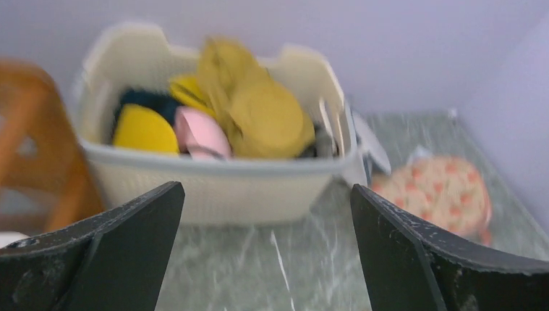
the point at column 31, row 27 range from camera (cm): 46.4
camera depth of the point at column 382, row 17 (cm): 59.3
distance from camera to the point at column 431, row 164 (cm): 68.7
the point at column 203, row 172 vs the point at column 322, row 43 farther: point at column 322, row 43
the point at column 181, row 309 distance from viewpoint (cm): 44.4
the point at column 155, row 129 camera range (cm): 43.8
